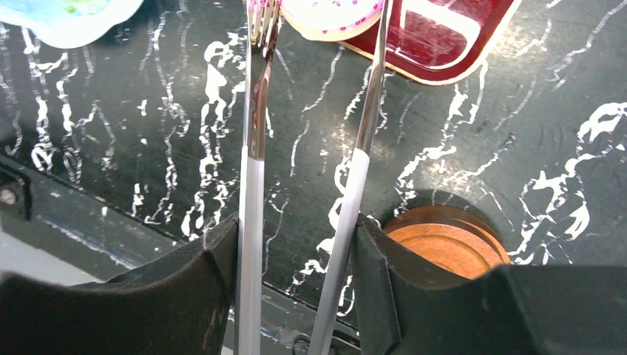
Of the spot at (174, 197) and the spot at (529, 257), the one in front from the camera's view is the spot at (529, 257).
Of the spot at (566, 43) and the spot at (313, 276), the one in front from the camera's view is the spot at (566, 43).
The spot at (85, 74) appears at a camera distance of 31 cm.
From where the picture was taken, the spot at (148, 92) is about 30 cm away.
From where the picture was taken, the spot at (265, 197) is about 31 cm away.
